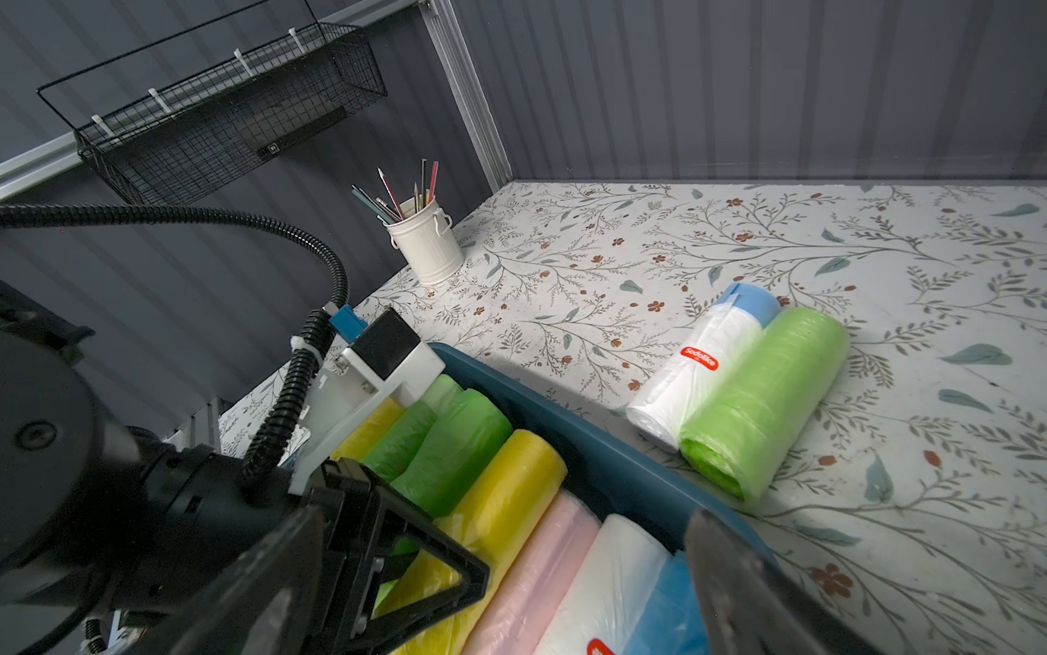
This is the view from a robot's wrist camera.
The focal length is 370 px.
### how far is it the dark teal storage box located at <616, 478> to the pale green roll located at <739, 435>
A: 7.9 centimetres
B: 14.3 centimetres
A

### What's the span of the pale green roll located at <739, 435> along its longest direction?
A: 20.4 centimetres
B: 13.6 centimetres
B

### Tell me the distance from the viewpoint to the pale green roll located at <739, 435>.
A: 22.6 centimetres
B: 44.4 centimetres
A

